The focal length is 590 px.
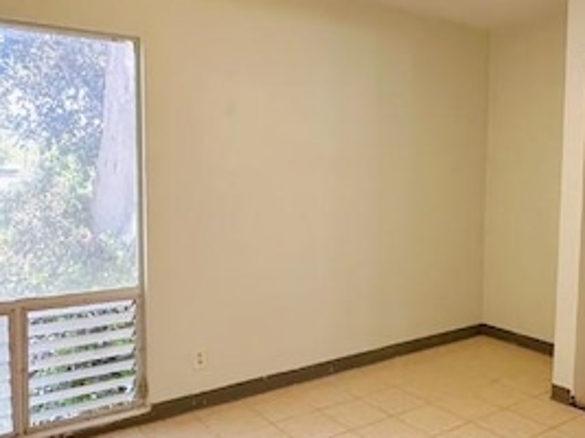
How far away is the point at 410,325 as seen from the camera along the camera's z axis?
442cm

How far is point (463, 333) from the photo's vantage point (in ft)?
15.6

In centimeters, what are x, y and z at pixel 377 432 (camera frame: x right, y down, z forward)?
(47, 115, 315)

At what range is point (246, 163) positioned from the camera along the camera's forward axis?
353cm

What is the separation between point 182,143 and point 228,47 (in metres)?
0.63

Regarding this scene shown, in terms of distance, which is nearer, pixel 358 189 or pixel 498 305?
pixel 358 189

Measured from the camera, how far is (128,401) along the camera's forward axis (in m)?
3.29

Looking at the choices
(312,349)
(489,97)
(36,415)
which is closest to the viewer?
(36,415)

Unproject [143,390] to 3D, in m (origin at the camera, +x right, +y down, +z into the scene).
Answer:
(-0.80, 0.95, 3.31)

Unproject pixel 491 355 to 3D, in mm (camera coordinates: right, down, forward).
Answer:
(1518, 1031, 4347)

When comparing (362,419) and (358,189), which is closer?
(362,419)

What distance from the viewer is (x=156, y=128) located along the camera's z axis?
126 inches

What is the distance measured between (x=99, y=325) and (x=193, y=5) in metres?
1.80

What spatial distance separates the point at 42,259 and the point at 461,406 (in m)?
2.47

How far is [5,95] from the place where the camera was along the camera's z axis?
288cm

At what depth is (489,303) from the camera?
4796 millimetres

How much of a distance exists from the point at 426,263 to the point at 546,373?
44.5 inches

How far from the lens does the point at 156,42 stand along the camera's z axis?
3.17 metres

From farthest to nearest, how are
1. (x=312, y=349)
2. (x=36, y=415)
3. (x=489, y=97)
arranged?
(x=489, y=97)
(x=312, y=349)
(x=36, y=415)

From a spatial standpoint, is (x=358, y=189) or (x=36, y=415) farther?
(x=358, y=189)

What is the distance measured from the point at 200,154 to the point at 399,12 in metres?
1.83

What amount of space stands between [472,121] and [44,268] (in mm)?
3263

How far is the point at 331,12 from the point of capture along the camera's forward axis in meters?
3.77
